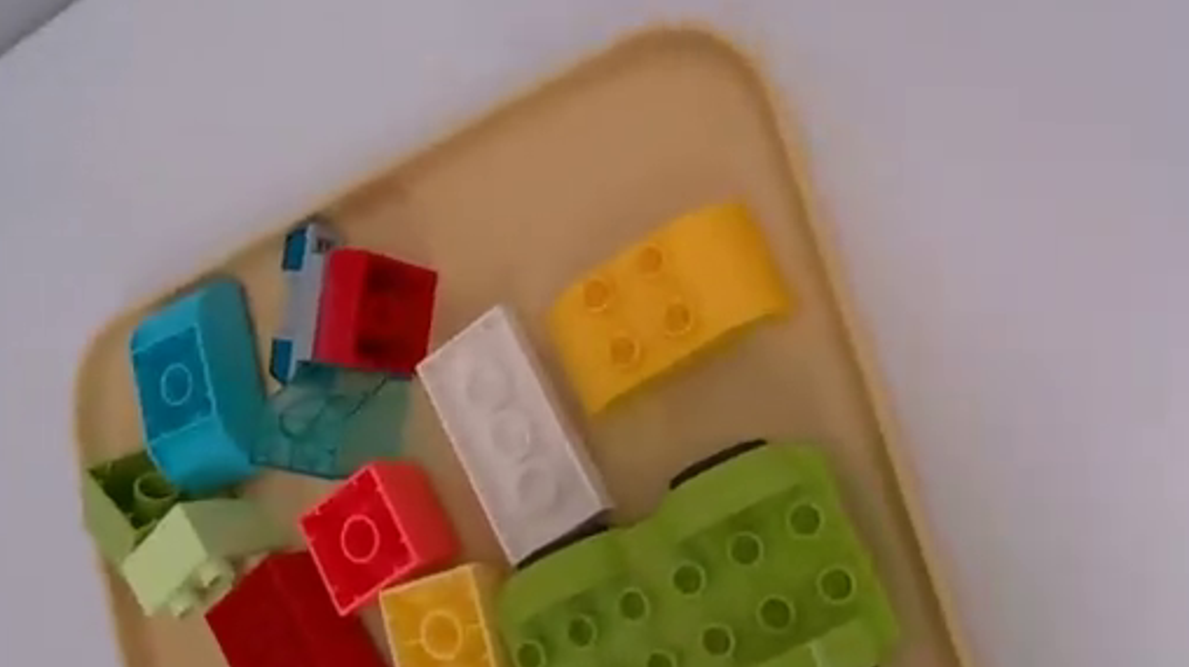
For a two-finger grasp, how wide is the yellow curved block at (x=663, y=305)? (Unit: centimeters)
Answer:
About 3.2 cm.
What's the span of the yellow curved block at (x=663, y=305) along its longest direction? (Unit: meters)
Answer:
About 0.060 m.
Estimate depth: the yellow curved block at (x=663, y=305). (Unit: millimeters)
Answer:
About 224 mm.
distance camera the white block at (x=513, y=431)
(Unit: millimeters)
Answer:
About 247 mm.
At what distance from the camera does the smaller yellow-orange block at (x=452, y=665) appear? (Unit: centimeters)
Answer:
About 24.2 cm.
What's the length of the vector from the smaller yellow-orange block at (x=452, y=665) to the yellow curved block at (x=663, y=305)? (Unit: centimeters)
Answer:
About 11.1 cm.
